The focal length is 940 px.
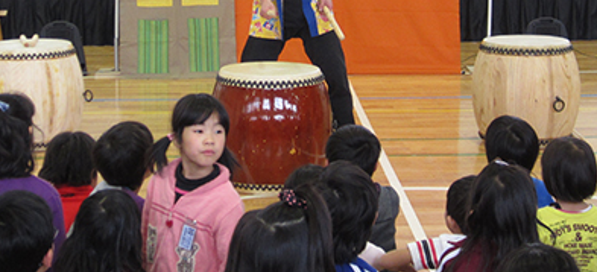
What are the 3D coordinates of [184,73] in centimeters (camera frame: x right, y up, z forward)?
(-85, 47, 700)

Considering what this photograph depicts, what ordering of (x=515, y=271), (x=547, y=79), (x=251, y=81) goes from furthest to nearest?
(x=547, y=79) > (x=251, y=81) > (x=515, y=271)

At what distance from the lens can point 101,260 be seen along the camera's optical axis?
2109 mm

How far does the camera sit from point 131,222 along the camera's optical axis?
2.14m

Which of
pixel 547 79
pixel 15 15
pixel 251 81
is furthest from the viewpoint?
pixel 15 15

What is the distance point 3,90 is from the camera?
4.51 metres

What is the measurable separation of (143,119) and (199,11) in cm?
167

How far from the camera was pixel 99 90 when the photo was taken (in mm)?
6466

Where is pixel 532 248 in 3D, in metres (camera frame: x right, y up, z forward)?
(0.42, -0.20, 1.69)

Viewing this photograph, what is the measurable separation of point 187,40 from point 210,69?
10.7 inches

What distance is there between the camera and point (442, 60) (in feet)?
23.4

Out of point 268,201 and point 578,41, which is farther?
point 578,41

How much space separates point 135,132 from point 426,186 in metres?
1.86

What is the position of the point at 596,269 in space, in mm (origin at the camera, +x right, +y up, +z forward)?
(765, -343, 2449)

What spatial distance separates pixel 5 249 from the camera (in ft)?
5.81

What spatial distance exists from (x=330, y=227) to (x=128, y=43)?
5506 millimetres

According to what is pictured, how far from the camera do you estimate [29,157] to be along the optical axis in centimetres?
248

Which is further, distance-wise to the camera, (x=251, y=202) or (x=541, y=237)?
(x=251, y=202)

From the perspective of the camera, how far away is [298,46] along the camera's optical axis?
6.99 metres

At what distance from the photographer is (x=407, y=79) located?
690 cm

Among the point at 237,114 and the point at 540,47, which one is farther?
the point at 540,47

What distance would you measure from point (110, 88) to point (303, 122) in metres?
3.07

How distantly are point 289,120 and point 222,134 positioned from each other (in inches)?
49.9
